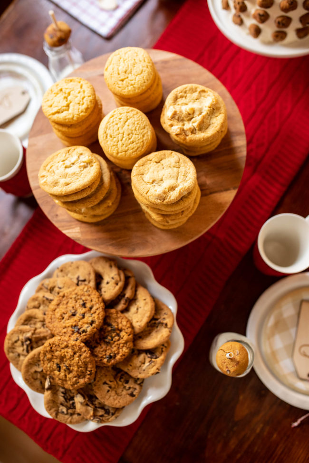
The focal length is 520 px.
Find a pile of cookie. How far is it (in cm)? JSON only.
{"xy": [90, 340], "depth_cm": 72.8}
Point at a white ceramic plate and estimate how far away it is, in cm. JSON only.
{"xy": [149, 383], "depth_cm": 76.3}
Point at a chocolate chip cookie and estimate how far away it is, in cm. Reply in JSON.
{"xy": [76, 313], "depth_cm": 73.0}
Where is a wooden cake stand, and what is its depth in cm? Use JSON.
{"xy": [129, 211], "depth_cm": 76.5}
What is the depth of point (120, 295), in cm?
76.5
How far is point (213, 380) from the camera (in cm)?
85.4
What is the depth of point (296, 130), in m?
0.905
